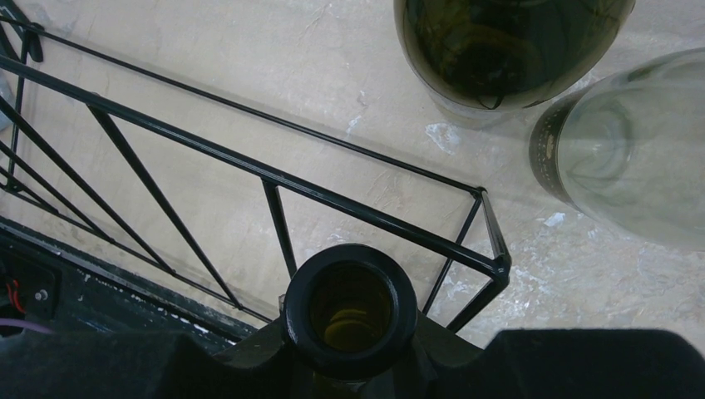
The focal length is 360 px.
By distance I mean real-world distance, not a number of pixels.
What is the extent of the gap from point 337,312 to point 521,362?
0.284 ft

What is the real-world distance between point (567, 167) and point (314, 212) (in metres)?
0.224

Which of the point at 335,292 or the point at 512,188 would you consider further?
the point at 512,188

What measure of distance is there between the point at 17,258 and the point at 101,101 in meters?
0.475

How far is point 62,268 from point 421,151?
46.5 centimetres

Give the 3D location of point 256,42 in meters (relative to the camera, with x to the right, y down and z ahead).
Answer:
(-0.096, -0.151, 0.336)

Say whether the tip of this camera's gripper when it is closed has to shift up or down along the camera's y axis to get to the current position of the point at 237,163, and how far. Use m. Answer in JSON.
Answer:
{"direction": "up", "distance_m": 0.050}

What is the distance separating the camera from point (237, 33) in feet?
1.115

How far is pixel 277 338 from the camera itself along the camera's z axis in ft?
0.280

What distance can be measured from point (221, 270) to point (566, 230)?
0.336m

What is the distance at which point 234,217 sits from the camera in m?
0.374

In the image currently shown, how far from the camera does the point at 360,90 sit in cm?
31.8

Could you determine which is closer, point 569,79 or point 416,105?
point 569,79

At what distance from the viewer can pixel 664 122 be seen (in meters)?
0.123

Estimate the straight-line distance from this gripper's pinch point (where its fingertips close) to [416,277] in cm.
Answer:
19.6

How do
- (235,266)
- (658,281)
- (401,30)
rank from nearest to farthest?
(401,30) → (658,281) → (235,266)

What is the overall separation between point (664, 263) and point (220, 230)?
0.397 metres

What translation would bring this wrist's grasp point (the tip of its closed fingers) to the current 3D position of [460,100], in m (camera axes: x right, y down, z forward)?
(0.039, -0.073, -0.016)

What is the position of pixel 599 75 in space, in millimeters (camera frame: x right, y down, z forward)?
(180, -97, 268)

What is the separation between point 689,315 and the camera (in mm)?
277

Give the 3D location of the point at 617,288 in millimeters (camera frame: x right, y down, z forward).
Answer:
(209, 69, 288)

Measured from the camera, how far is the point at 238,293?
15.28 inches

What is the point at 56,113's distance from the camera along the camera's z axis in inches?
16.38

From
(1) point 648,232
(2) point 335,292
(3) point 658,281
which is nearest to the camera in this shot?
(2) point 335,292

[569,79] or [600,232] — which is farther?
[600,232]

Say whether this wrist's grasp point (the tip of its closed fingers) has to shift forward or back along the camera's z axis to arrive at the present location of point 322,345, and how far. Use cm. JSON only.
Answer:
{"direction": "back", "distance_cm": 6.2}

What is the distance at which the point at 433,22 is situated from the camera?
10.8 centimetres
